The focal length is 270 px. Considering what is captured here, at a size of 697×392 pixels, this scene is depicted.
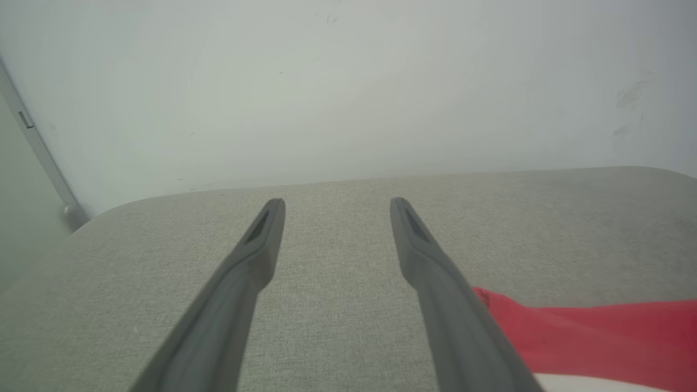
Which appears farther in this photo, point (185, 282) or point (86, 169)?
point (86, 169)

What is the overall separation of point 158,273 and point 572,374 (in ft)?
1.220

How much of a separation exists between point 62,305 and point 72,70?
52.3cm

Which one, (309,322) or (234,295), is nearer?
(234,295)

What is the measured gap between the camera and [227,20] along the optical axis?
49.0 centimetres

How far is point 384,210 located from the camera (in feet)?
1.193

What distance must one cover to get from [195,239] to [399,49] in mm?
495

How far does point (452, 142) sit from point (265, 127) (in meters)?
0.432

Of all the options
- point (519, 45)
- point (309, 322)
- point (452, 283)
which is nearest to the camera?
point (452, 283)

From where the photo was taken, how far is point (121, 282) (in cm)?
26.0

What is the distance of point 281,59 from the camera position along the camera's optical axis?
1.727 feet

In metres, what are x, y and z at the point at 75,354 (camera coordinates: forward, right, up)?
(0.197, -0.218, -0.136)

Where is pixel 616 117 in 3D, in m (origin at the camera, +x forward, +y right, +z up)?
(0.633, 0.670, 0.170)

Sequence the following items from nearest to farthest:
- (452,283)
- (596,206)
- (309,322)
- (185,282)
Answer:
(452,283)
(309,322)
(185,282)
(596,206)

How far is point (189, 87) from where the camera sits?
53.8 cm

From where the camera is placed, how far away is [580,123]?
2.083ft

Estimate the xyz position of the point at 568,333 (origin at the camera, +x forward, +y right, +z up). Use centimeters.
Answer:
(20.1, 17.5, -11.7)

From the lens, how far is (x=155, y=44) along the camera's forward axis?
49.8 cm

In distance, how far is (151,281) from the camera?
0.261 m

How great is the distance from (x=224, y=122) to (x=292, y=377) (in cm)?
53.0

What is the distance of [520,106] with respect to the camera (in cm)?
60.4

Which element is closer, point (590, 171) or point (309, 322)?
point (309, 322)

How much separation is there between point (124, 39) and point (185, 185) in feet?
1.051
